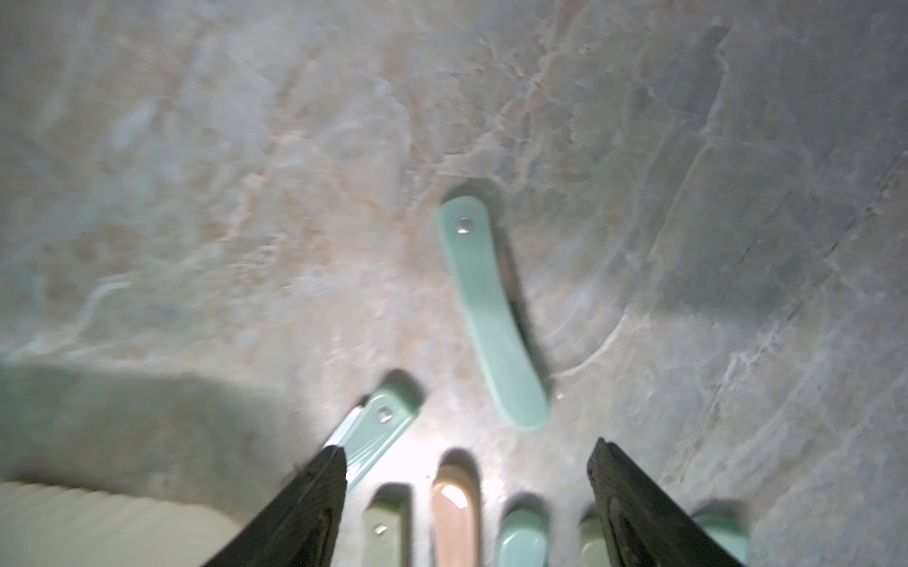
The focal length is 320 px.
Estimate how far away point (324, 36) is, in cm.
13.6
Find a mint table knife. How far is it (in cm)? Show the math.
Location: (491, 314)
Edge pixels: (454, 198), (528, 430)
Span in pixels = sqrt((528 - 454)^2 + (430 - 198)^2) = 244 px
True span ≈ 10.0 cm
Depth = focal length * true span / span in pixels = 320 * 10.0 / 244 = 13.1 cm
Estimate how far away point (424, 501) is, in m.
0.161
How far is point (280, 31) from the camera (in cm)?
13.8
